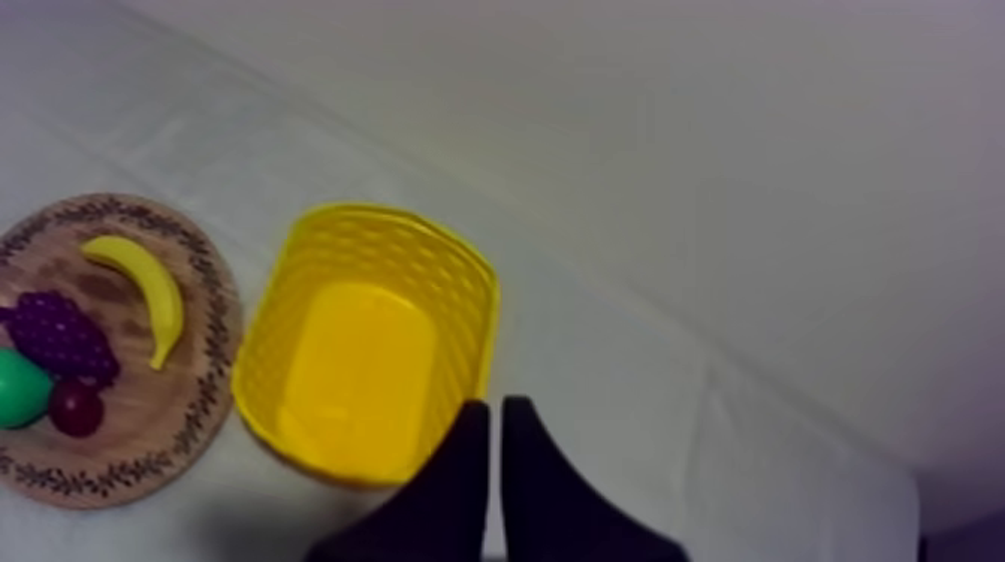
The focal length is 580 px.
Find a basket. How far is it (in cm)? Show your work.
Location: (364, 356)
Opposite edges: (320, 471), (425, 220)
Size in the image = √((425 − 320)² + (471 − 220)²) = 272 px
Actual size ≈ 23.0 cm
Distance from the camera = focal length × actual size ÷ size in the image = 580 × 23.0 ÷ 272 = 49.0 cm
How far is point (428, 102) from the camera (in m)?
0.606
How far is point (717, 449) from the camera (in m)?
0.602
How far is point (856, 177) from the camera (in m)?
0.494
